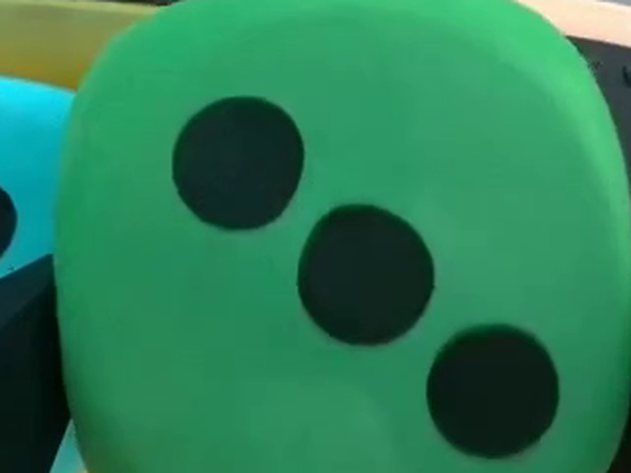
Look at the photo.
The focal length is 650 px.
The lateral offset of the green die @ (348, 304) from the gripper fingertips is 0.4 cm left.
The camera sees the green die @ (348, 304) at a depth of 7.9 cm.
